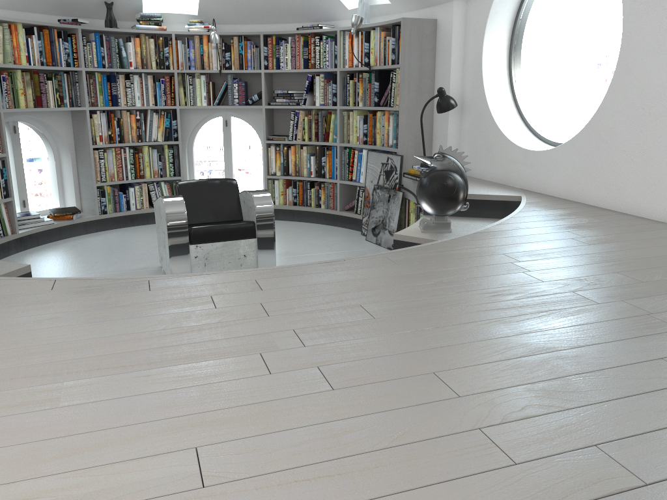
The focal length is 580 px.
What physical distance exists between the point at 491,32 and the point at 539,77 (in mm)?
27977

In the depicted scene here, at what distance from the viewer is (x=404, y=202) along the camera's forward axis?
17.7 feet

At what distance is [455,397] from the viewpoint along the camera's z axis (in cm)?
137

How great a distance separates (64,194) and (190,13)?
7.82 feet

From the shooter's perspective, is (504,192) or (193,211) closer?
(504,192)

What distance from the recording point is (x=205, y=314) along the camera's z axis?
1.89 metres

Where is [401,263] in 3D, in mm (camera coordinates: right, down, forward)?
(290, 133, 2458)

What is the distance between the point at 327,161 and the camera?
6246 mm

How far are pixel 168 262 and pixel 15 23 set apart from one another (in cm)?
277

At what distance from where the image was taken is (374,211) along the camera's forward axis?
5576 mm

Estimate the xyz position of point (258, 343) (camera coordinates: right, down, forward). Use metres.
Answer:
(-0.22, 0.32, 1.67)

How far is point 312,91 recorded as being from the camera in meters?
6.28

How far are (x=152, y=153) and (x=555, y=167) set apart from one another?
13.8 ft

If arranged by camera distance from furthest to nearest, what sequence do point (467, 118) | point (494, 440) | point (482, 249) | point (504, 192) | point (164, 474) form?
point (467, 118) → point (504, 192) → point (482, 249) → point (494, 440) → point (164, 474)

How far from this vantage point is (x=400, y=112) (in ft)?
17.2

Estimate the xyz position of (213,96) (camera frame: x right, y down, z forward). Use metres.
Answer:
(-1.34, -1.53, 6.47)

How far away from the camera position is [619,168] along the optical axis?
11.5ft

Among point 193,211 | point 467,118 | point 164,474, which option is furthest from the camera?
point 467,118

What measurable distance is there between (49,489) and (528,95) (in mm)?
22565

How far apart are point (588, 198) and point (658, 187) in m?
0.54

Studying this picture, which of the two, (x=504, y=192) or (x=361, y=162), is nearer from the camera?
(x=504, y=192)

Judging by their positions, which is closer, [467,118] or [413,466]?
[413,466]

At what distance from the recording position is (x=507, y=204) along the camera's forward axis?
4144mm
